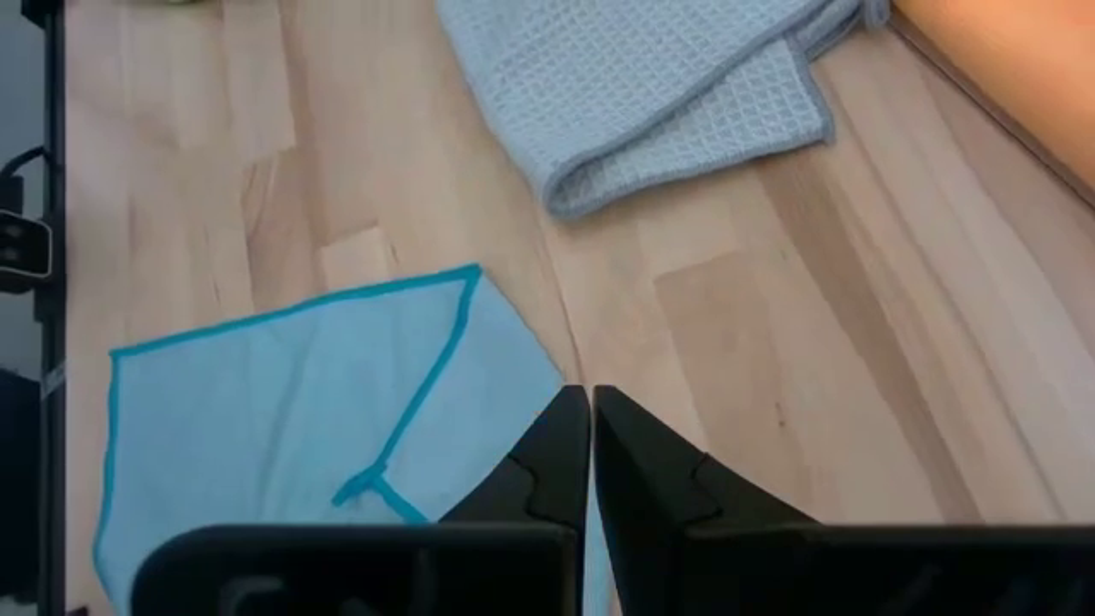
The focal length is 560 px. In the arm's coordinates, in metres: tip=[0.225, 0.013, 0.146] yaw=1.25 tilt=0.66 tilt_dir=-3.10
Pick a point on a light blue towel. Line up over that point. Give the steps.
Light blue towel: pixel (308, 411)
Where the gripper would land: (655, 434)
Gap right in the image ≈ -0.188 m
Gap up in the image ≈ 0.012 m
Image right, in the arm's axes = (cos(yaw), sin(yaw)) = (cos(1.25), sin(1.25)) = (0.315, 0.949)
Image up, in the arm's axes = (-sin(yaw), cos(yaw)) = (-0.949, 0.315)
Move = gap right × image right + gap up × image up = -0.188 × (0.315, 0.949) + 0.012 × (-0.949, 0.315) = (-0.071, -0.175) m
Target = tip + move = (0.225, 0.013) + (-0.071, -0.175) = (0.154, -0.162) m
Distance to move = √((-0.071)² + (-0.175)²) = 0.189 m
Lined up before the move (within 0.02 m)? 0.189 ≥ 0.02, so no
